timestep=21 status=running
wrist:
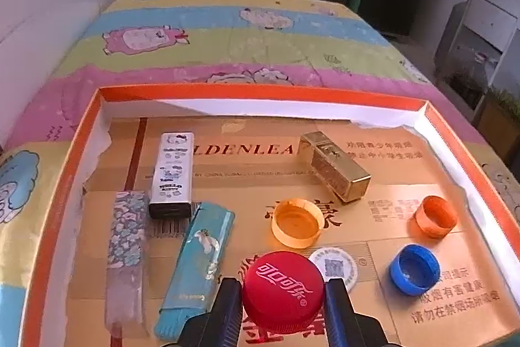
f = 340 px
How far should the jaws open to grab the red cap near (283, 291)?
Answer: 1.1 inches
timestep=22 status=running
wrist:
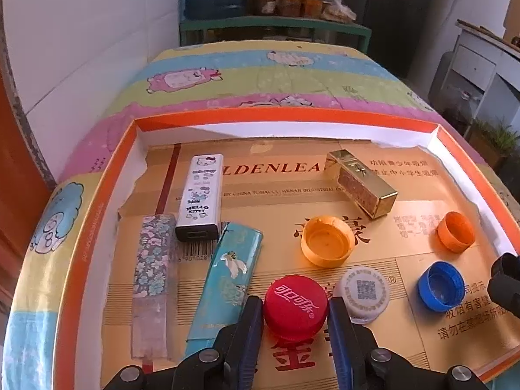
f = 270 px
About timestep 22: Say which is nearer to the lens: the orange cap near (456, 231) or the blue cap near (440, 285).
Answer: The blue cap
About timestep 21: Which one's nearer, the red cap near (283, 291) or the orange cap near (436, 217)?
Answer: The red cap
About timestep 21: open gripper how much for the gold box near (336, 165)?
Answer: 1.0 inches
